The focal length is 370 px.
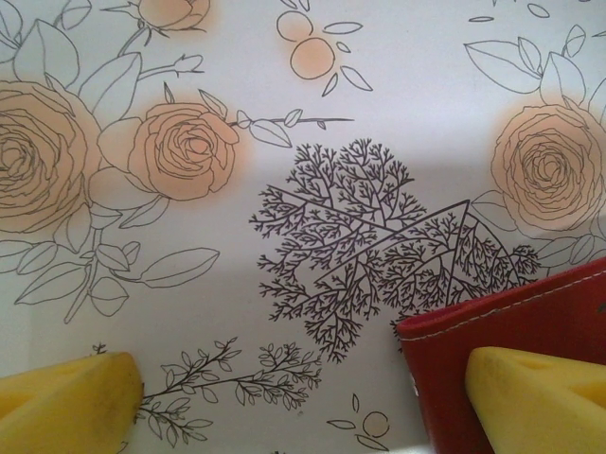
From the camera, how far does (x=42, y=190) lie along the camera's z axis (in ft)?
0.301

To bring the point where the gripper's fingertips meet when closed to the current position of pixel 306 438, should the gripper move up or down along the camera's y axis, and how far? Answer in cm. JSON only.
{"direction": "down", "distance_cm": 2.2}

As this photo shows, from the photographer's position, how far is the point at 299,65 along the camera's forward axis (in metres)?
0.101

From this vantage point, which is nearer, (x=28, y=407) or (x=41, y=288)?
(x=28, y=407)

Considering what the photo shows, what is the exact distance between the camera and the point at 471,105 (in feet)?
0.350

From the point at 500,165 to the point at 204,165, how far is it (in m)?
0.084

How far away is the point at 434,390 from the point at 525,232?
0.054 metres

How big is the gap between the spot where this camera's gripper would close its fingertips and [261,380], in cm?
1.5

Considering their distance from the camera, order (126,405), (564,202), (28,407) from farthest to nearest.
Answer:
1. (564,202)
2. (126,405)
3. (28,407)

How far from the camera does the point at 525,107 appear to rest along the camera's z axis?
0.109 meters

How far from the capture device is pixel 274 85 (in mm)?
100

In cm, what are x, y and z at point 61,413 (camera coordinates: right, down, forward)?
(-4.4, 3.4, 6.6)

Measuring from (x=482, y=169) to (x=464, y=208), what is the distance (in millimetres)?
13

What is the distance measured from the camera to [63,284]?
92 millimetres

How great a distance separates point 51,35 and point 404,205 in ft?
0.336

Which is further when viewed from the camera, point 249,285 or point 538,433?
point 249,285

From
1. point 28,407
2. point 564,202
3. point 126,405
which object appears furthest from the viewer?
point 564,202

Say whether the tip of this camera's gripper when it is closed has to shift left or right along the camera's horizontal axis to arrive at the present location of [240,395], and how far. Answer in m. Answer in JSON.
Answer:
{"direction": "left", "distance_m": 0.019}

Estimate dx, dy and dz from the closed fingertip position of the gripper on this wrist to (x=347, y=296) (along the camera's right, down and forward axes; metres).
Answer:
(0.009, -0.016, 0.007)

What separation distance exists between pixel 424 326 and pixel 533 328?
0.091 ft

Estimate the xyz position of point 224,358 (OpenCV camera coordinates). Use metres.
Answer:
(-0.021, 0.034, 0.096)

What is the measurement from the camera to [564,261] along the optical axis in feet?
0.358

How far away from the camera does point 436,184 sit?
0.105 metres

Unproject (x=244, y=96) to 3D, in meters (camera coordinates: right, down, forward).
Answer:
(-0.016, -0.035, 0.099)

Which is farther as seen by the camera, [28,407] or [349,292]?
[349,292]

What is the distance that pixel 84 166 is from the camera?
0.305ft

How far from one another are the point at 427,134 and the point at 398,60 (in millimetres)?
23
